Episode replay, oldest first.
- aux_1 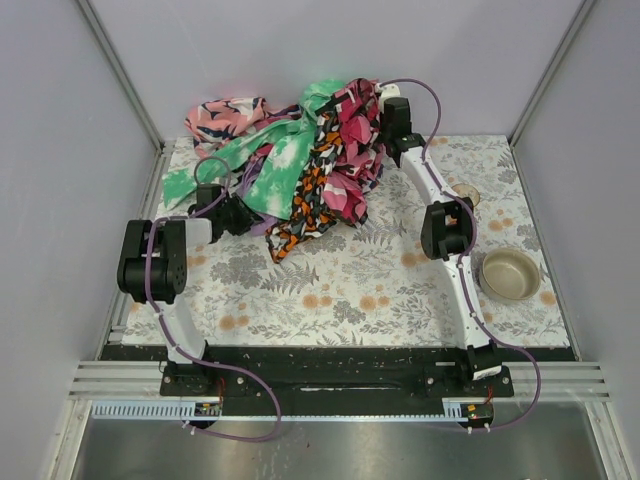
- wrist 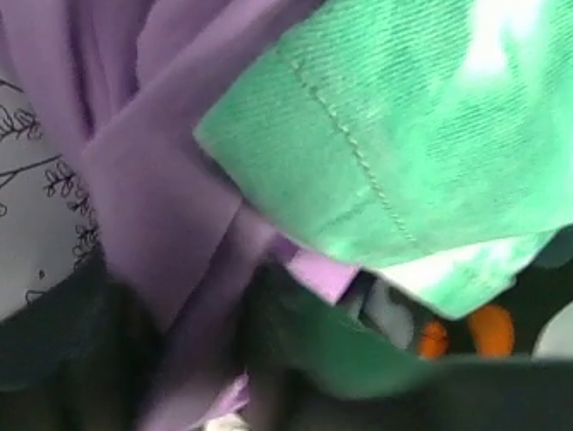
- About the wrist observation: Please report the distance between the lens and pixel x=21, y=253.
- 13.2 cm
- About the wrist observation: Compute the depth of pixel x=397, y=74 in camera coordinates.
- 9.8 cm
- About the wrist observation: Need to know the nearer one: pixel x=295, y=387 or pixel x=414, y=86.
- pixel x=295, y=387
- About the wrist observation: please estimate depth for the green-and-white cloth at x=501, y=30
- 10.0 cm
